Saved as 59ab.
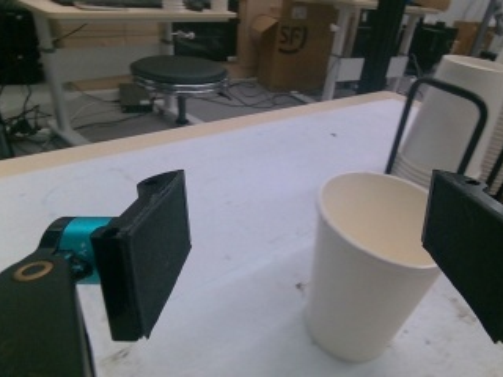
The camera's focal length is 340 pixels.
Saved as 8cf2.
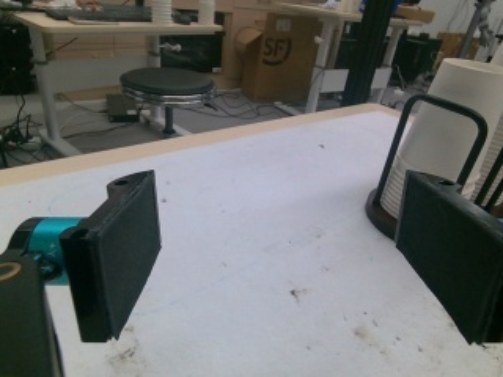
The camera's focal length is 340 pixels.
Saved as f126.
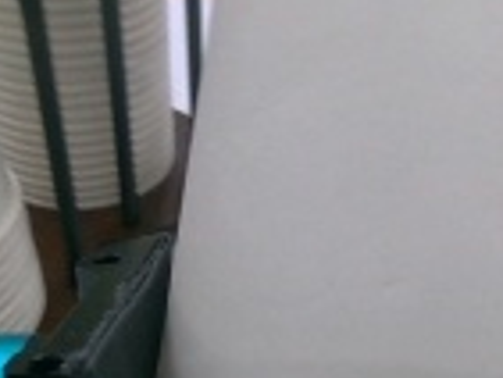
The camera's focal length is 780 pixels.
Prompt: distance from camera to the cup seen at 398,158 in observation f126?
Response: About 8.0 centimetres.

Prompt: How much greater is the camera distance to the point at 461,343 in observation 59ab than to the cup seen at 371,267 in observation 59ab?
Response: I'd say 6.5 centimetres.

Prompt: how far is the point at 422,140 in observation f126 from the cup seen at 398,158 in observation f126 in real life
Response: Estimated: 0.3 centimetres.

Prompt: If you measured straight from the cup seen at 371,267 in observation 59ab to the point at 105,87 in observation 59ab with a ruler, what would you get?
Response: They're about 244.9 centimetres apart.

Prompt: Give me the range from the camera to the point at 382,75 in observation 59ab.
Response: The point at 382,75 in observation 59ab sits about 139.7 centimetres away.

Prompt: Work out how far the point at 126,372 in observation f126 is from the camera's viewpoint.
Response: That's 8.3 centimetres.

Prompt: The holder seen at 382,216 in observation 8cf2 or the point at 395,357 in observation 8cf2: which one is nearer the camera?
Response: The point at 395,357 in observation 8cf2 is closer to the camera.

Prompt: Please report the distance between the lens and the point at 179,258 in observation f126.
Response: 9.2 centimetres from the camera.

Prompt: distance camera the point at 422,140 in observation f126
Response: I'd estimate 8.0 centimetres.

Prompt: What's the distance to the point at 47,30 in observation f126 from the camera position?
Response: Looks like 22.6 centimetres.

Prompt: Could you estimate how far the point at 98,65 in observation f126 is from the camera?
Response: I'd estimate 26.1 centimetres.

